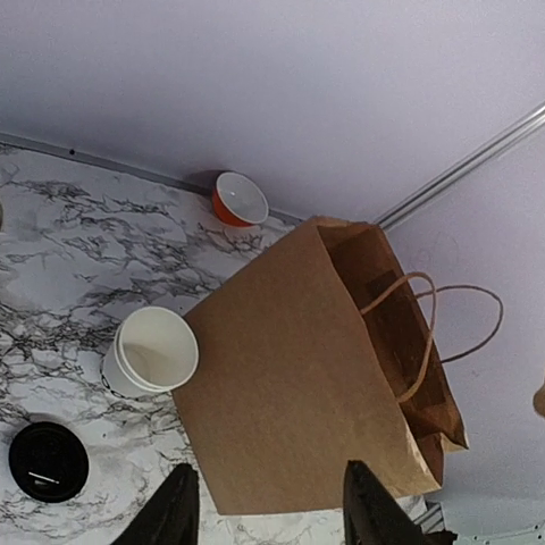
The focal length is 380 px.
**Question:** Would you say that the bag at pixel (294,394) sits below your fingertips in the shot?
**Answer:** no

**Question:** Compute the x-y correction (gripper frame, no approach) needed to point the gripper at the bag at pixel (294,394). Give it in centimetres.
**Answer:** right by 2.4 and down by 15.1

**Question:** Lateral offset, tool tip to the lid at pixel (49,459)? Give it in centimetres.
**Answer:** left by 24.1

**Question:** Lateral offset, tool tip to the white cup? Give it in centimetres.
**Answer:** left by 14.4

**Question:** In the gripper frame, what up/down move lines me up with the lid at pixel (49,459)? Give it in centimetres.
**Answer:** down by 23.6

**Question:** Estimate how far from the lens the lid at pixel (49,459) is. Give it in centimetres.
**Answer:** 34.5

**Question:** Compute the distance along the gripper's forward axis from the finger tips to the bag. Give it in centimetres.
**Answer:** 20.5

